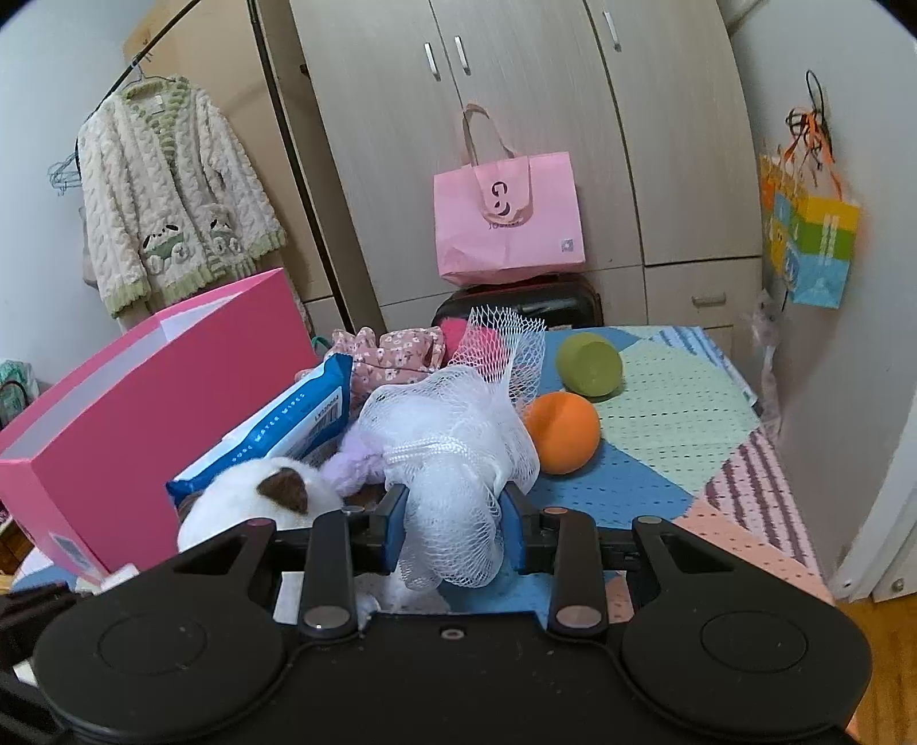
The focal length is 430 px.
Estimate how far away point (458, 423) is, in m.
0.145
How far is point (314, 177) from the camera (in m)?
1.124
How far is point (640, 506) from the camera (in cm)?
18.1
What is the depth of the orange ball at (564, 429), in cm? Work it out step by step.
Real size ≈ 4.1 cm
Endpoints: (551, 392), (579, 469)
Size in the image = √((579 − 551)² + (469 − 392)²) = 82 px
Depth = focal length × real size / size in the image = 430 × 4.1 / 82 = 21.5 cm
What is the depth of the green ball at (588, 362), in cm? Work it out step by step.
Real size ≈ 4.7 cm
Endpoints: (573, 333), (606, 398)
Size in the image = √((606 − 573)² + (398 − 333)²) = 73 px
Depth = focal length × real size / size in the image = 430 × 4.7 / 73 = 27.7 cm
